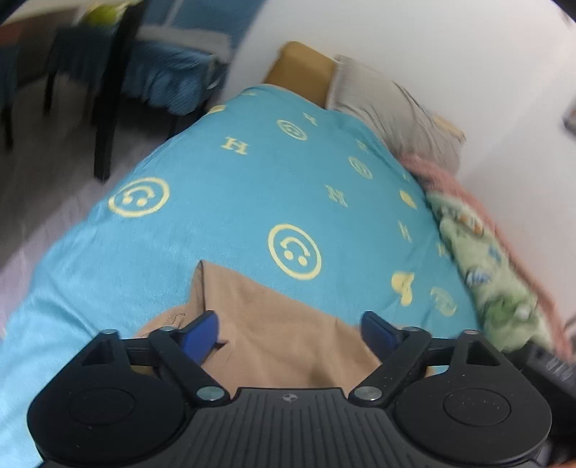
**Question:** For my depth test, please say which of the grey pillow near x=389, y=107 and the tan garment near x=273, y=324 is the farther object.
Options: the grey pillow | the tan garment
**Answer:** the grey pillow

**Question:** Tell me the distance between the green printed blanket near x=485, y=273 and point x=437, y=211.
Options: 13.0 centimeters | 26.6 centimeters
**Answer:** 26.6 centimeters

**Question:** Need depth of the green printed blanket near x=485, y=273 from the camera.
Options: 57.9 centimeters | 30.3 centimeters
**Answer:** 57.9 centimeters

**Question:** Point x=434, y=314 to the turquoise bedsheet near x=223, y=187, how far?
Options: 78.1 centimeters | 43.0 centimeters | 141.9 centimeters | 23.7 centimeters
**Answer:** 43.0 centimeters

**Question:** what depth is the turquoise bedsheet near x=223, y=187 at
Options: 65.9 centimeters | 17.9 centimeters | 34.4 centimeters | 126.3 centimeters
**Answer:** 34.4 centimeters

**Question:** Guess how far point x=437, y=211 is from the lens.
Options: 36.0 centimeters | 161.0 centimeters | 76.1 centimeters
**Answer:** 76.1 centimeters

